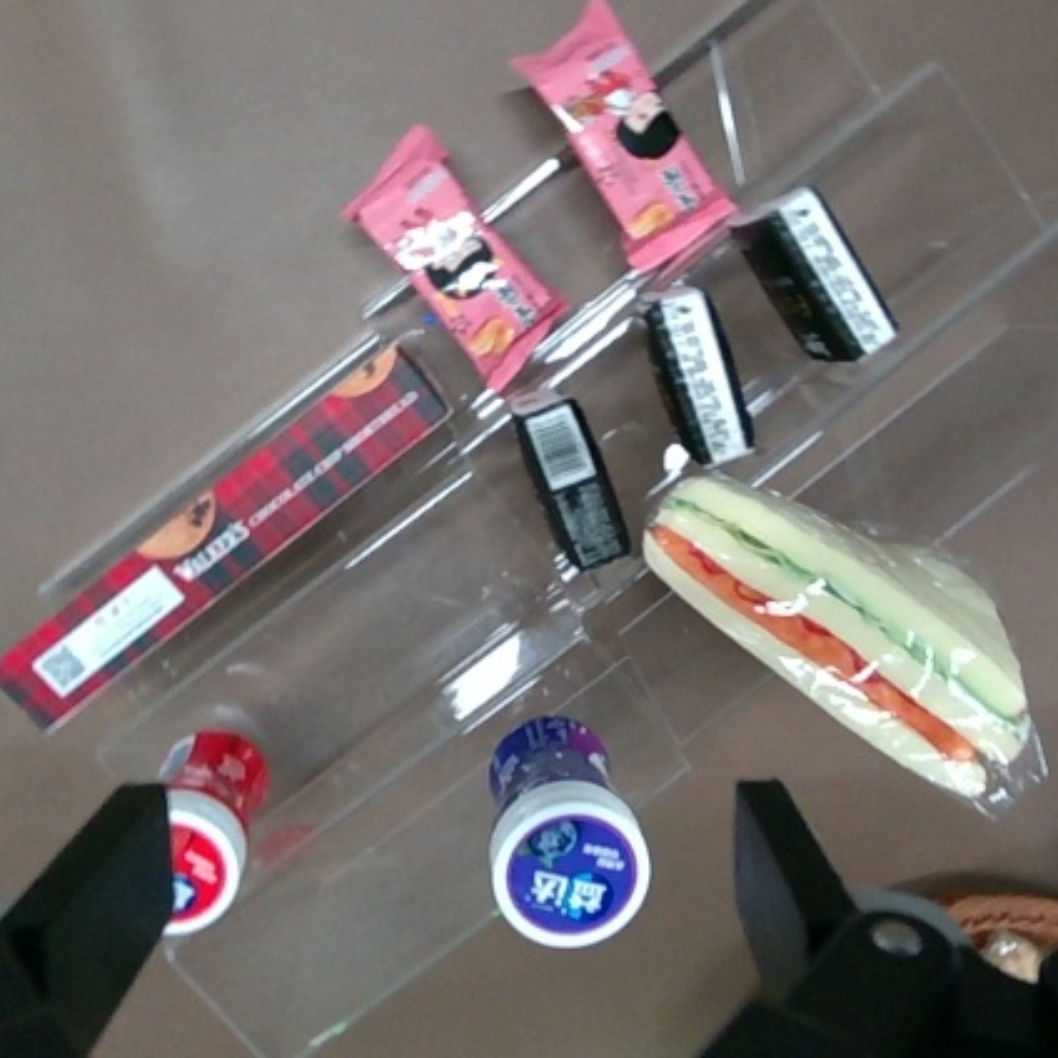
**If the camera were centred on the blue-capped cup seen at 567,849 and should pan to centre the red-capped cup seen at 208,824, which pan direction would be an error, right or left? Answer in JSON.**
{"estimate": "right"}

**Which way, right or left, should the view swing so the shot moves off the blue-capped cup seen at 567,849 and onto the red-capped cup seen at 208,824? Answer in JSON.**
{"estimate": "left"}

